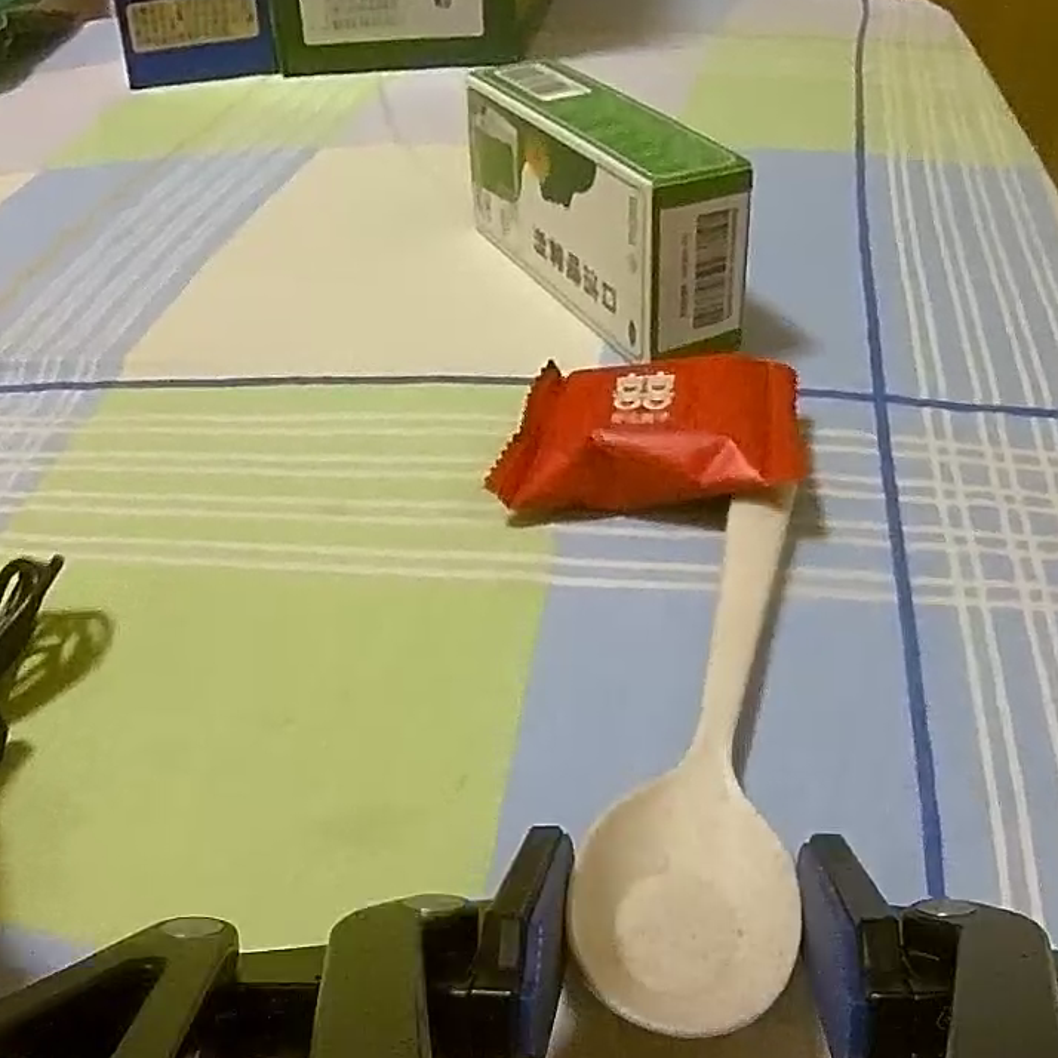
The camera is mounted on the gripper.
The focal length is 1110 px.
How much length does the red packet have?
Maybe 6.9 cm.
Say the depth of the red packet.
It's roughly 24.6 cm from the lens.
From this vantage point, how far off is the white spoon?
Looks like 15.0 cm.
